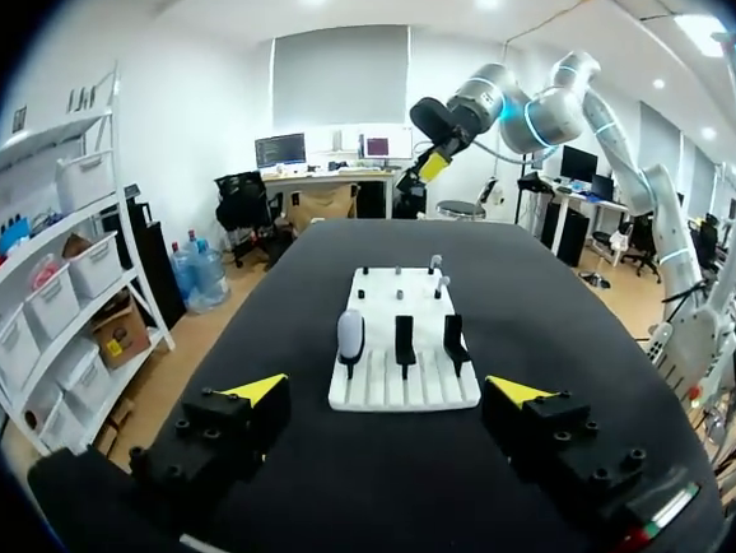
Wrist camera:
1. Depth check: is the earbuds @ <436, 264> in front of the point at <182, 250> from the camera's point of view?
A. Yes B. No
A
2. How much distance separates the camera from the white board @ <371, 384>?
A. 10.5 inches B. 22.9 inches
A
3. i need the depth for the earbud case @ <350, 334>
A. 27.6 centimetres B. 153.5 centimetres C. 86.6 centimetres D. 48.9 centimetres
A
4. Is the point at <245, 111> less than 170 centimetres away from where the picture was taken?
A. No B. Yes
A
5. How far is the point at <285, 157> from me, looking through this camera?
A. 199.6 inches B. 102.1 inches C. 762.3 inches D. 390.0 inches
B
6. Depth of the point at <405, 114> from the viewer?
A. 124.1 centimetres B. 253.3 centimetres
B
